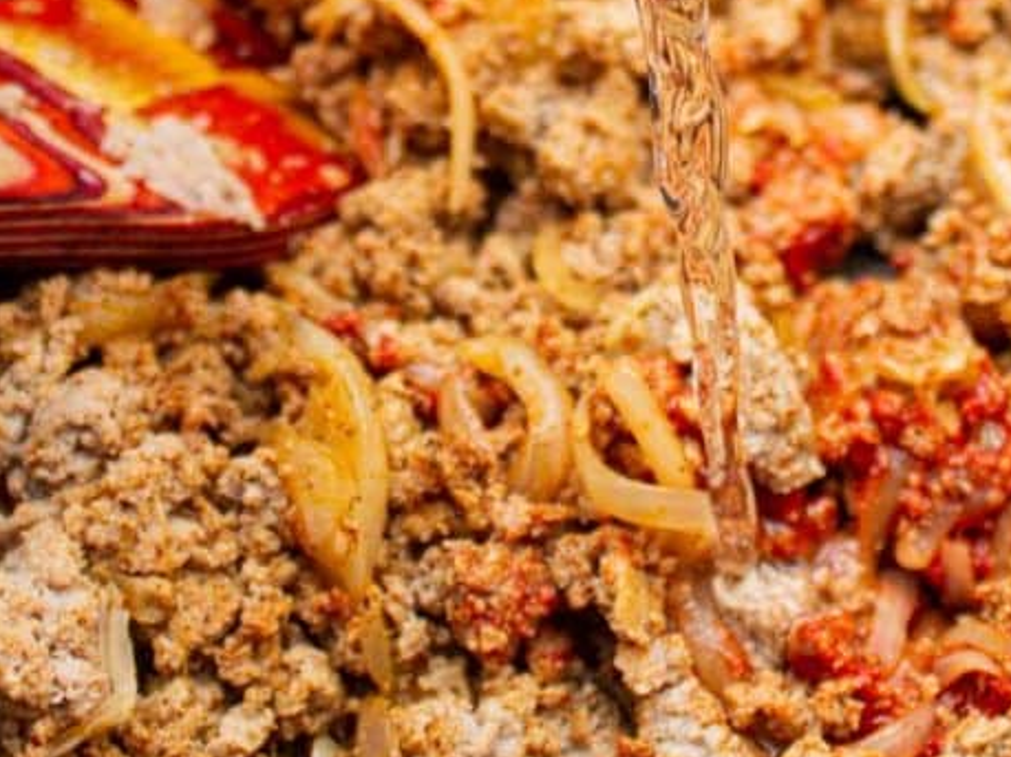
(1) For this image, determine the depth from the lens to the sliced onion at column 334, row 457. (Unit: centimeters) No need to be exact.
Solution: 47cm.
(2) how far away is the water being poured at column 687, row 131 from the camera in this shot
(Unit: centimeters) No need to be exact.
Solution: 47cm.
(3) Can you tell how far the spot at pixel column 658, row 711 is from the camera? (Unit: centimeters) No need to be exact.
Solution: 45cm.
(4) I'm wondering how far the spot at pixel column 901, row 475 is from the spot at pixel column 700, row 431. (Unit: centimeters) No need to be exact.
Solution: 3cm.
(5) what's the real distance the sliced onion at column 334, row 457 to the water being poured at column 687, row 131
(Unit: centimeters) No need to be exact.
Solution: 6cm.
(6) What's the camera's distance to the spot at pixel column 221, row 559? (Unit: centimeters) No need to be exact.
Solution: 46cm.
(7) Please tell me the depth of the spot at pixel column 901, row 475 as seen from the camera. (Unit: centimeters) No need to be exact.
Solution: 48cm.
